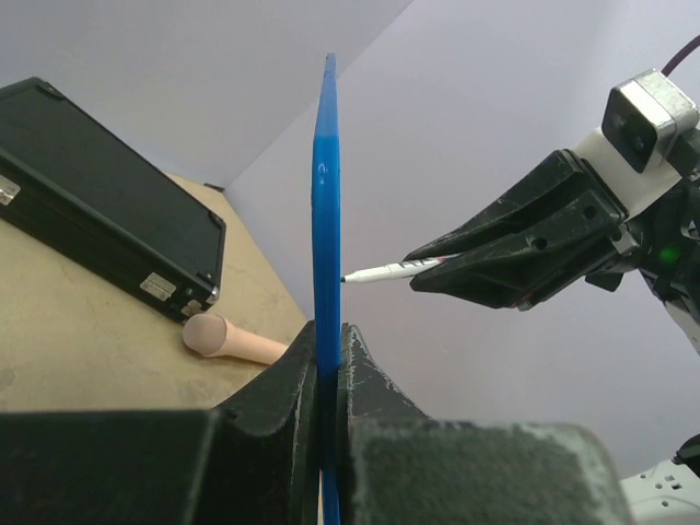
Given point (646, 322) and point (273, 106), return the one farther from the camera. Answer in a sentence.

My answer is point (273, 106).

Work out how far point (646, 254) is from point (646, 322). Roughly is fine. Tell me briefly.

~17 in

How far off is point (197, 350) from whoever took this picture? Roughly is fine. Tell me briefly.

About 19 in from the camera.

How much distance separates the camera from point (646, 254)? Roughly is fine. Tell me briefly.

Estimated at 13 in.

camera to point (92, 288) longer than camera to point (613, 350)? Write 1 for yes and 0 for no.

0

